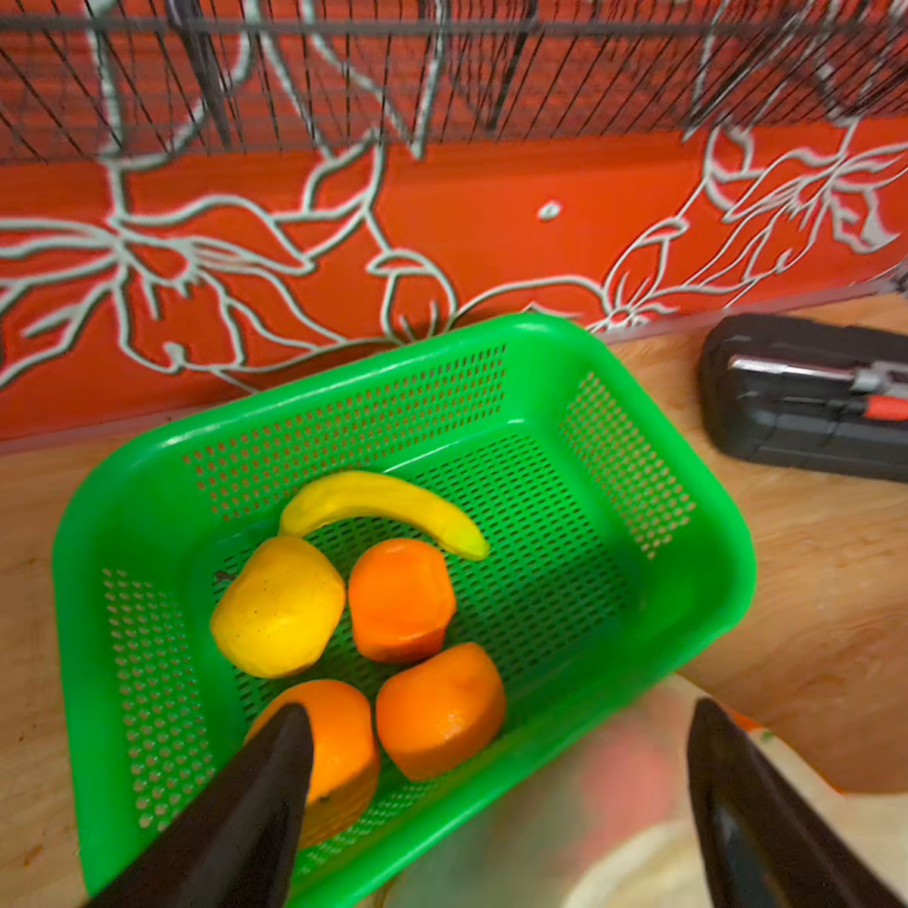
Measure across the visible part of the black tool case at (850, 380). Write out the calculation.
Actual span ≈ 14.0 cm
Endpoints: (839, 474), (858, 326)
Apparent span = √((858 - 839)² + (474 - 326)²) = 149 px
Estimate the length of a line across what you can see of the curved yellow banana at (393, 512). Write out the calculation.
Actual span ≈ 13.6 cm
Endpoints: (292, 498), (474, 523)
Apparent span = √((474 - 292)² + (523 - 498)²) = 184 px
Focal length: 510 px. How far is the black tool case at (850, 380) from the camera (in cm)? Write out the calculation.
Distance = focal length × actual span / apparent span = 510 × 14.0 / 149 = 47.9 cm
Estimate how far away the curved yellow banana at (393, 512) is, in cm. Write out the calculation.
Distance = focal length × actual span / apparent span = 510 × 13.6 / 184 = 37.7 cm
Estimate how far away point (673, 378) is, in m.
0.54
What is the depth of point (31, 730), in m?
0.31
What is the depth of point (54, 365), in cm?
39.7
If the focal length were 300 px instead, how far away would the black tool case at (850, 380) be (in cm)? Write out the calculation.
Distance = focal length × actual span / apparent span = 300 × 14.0 / 149 = 28.2 cm
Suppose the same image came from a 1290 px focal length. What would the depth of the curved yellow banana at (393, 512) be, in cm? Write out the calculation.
Distance = focal length × actual span / apparent span = 1290 × 13.6 / 184 = 95.3 cm
